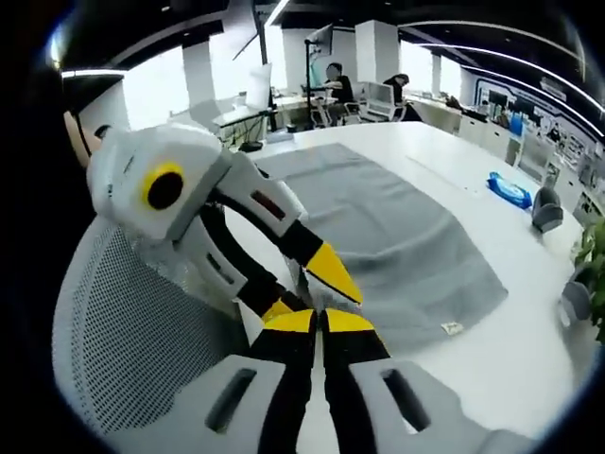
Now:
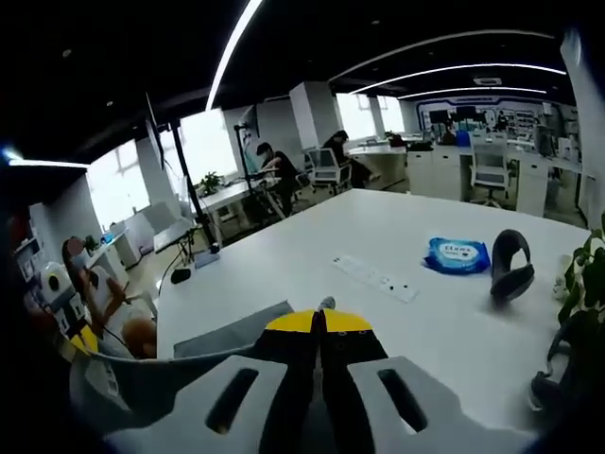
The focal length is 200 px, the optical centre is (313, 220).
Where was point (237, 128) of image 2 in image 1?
[308, 42]
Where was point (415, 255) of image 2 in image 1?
[479, 177]
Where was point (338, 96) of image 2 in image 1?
[403, 43]
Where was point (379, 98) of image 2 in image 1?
[442, 59]
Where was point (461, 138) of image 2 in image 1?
[515, 126]
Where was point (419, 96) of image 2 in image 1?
[482, 73]
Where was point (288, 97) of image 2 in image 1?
[353, 31]
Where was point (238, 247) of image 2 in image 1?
[313, 134]
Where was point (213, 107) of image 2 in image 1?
[273, 23]
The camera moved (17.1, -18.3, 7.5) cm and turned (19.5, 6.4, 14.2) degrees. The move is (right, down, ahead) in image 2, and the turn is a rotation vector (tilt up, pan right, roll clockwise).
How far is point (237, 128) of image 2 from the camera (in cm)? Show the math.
In image 1: (308, 42)
Lens distortion: too large to triangulate
Estimated depth: about 177.4 cm
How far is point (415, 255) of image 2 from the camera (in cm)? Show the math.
In image 1: (479, 177)
Lens distortion: too large to triangulate
Estimated depth: about 49.7 cm
